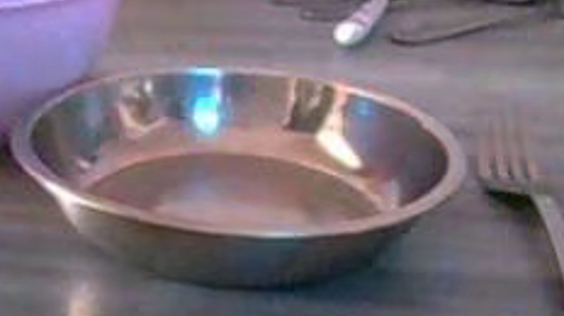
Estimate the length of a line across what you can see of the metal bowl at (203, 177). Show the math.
Physical span: about 12.9 cm
Edges: (32, 177), (463, 177)
Apparent span = 463 - 32 = 431 px
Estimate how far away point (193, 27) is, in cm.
53.0
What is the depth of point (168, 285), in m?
0.289
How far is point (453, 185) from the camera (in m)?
0.289
